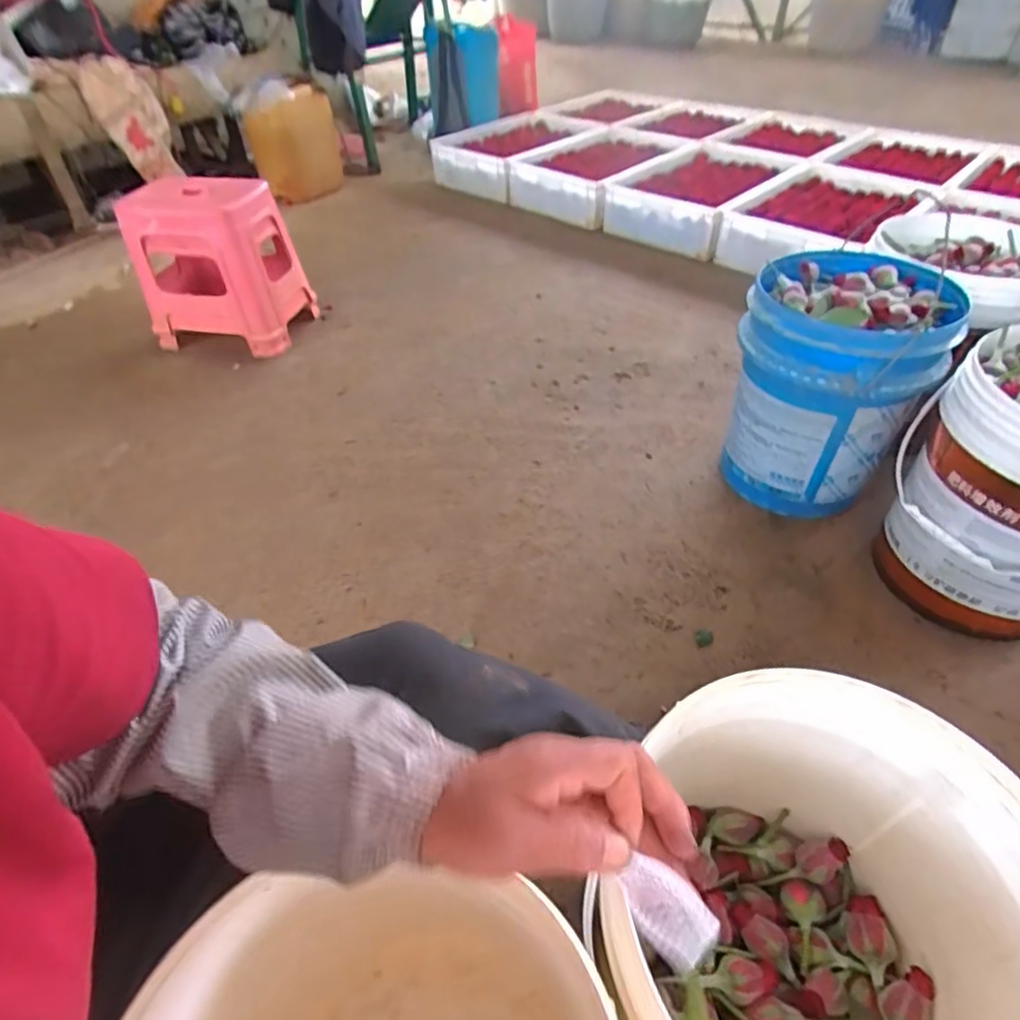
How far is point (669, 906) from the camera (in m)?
0.269
